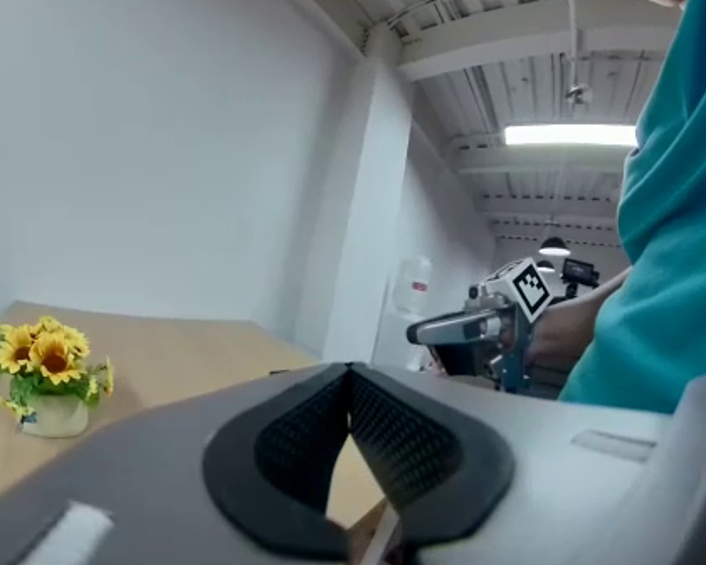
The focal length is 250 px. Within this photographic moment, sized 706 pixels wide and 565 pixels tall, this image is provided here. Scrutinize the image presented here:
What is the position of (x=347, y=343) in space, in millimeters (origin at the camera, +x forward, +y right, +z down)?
(1518, -33, 368)

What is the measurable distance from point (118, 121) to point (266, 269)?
926mm

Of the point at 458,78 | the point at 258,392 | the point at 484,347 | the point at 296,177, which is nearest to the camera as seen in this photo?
the point at 258,392

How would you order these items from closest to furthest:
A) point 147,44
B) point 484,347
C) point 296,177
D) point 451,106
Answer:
point 484,347 → point 147,44 → point 296,177 → point 451,106

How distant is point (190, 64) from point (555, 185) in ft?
16.271

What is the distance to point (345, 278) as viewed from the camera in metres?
1.405

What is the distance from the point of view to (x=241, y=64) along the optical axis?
86.3 centimetres

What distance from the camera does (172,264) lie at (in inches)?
34.77

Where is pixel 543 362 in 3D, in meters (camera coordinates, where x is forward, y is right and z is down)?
(0.309, 0.262, 0.118)

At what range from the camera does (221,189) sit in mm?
974

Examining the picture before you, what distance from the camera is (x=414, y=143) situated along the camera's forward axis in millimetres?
2351

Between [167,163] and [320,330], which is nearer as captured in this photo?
[167,163]

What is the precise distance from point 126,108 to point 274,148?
27.58 inches

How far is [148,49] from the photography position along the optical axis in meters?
0.550

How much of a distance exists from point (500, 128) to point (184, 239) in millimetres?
3319

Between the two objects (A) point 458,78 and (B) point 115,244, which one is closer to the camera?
(B) point 115,244

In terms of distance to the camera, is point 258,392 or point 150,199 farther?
point 150,199

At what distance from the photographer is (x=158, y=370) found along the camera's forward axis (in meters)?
0.542

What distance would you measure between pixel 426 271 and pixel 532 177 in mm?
3146

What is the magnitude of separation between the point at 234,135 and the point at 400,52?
1.539 metres

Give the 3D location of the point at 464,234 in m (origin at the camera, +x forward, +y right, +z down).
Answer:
(4.004, 1.869, -0.759)

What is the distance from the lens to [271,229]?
4.051 feet

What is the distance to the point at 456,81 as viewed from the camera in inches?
73.76
